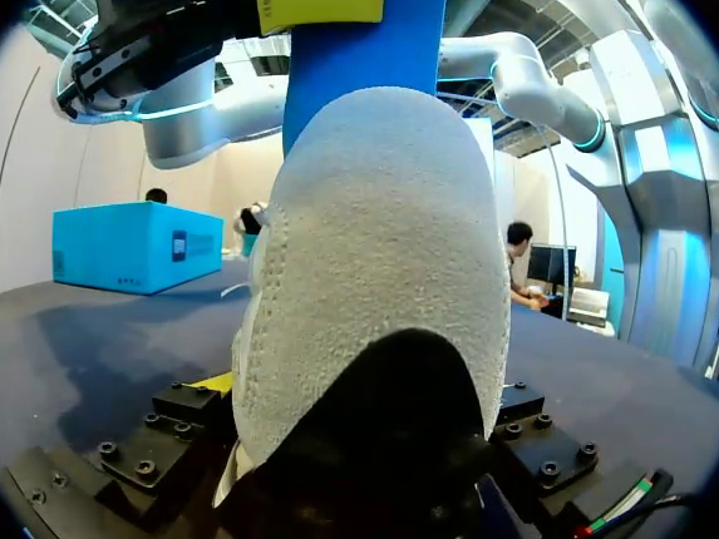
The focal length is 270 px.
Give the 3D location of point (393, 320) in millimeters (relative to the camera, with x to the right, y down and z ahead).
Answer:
(8, 12, 60)

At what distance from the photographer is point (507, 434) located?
6.2cm

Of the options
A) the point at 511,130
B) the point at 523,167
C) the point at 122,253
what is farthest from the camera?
the point at 511,130

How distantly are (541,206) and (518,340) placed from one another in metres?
2.985

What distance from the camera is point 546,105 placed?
12.91 inches

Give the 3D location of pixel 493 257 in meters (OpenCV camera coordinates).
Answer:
(0.036, -0.003, 0.065)

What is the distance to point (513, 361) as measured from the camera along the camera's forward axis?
0.200 metres

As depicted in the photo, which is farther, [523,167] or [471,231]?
[523,167]

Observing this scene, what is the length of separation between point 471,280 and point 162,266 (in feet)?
1.452

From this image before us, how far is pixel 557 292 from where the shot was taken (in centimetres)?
197.4

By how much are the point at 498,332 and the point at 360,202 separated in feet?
0.166

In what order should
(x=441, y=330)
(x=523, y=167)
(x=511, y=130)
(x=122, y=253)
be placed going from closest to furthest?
(x=441, y=330) → (x=122, y=253) → (x=523, y=167) → (x=511, y=130)

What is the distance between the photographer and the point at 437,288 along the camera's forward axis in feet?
0.202

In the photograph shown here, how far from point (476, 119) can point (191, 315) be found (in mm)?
1970

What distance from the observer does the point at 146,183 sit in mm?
1760

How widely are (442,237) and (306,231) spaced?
0.033 meters

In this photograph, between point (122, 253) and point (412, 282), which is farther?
point (122, 253)

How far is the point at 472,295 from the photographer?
63 millimetres

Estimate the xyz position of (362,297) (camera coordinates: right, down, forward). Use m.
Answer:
(0.001, 0.006, 0.060)

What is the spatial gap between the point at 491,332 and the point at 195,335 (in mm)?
239

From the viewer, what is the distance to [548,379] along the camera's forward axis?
159 millimetres

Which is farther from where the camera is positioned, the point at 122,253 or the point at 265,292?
the point at 122,253

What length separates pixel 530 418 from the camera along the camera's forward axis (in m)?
0.070
